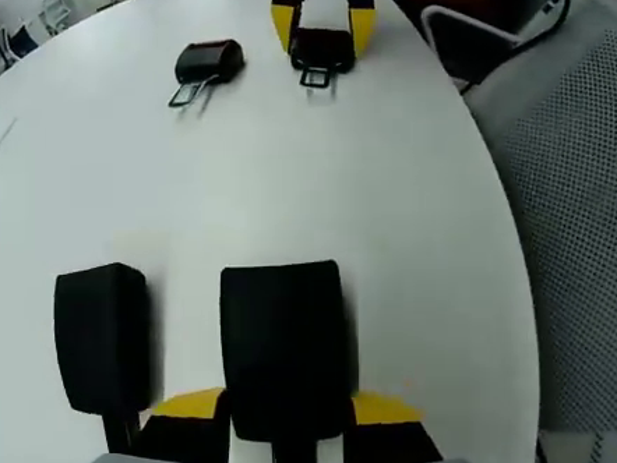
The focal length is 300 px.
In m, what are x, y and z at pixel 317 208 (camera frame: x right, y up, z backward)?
(0.005, 0.012, -0.161)

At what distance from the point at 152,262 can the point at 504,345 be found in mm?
200

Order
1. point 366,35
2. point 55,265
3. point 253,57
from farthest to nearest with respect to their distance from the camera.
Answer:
point 253,57 → point 366,35 → point 55,265

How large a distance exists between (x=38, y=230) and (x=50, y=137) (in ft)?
0.387

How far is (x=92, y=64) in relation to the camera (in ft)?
0.853

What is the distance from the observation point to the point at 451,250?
15.1cm

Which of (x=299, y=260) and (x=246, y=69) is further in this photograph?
(x=246, y=69)

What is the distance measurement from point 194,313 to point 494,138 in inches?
9.93

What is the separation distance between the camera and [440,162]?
0.177 meters

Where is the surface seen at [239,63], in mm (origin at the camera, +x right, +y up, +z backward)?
(-56, 146, -221)

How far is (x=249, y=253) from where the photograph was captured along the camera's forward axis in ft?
0.491

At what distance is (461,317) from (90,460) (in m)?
0.223

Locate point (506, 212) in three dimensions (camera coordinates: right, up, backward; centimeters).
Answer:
(12.9, 1.4, -16.2)

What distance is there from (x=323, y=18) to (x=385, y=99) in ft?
0.518

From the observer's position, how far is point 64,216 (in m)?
0.161

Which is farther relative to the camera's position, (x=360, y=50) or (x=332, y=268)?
(x=360, y=50)

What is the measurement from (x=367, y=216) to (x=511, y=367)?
11.9 centimetres

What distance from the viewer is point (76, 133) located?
20.0cm

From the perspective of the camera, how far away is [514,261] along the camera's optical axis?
0.148 meters

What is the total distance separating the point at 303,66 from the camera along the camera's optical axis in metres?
0.214

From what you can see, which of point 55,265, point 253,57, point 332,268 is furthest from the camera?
point 253,57

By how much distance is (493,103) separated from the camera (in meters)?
0.198

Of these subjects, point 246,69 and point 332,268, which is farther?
point 246,69
